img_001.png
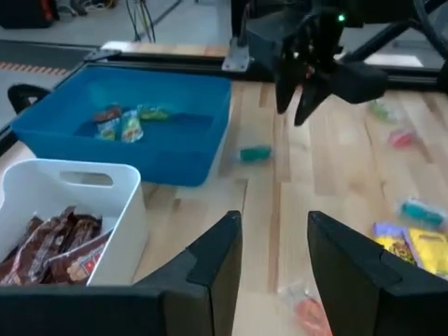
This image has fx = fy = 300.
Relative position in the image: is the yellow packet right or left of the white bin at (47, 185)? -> Right
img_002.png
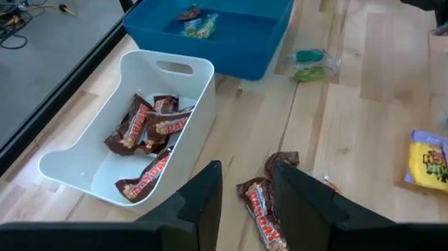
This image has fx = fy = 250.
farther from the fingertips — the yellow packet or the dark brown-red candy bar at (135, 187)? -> The yellow packet
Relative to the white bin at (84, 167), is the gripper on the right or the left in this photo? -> Right
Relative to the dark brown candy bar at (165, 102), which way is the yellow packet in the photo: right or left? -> Right
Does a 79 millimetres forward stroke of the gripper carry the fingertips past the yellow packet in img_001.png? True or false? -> False
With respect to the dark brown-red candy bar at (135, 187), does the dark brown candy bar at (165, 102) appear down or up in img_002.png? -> Up
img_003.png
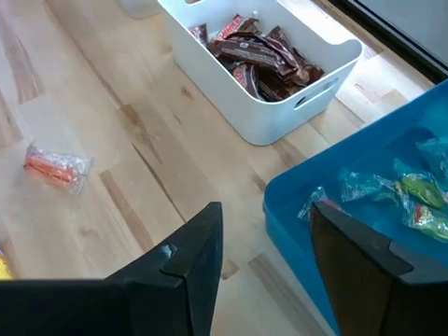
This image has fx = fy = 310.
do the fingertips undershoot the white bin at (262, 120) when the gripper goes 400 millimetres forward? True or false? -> False
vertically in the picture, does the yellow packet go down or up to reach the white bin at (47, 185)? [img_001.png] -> Up
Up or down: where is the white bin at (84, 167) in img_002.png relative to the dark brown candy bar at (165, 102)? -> Down
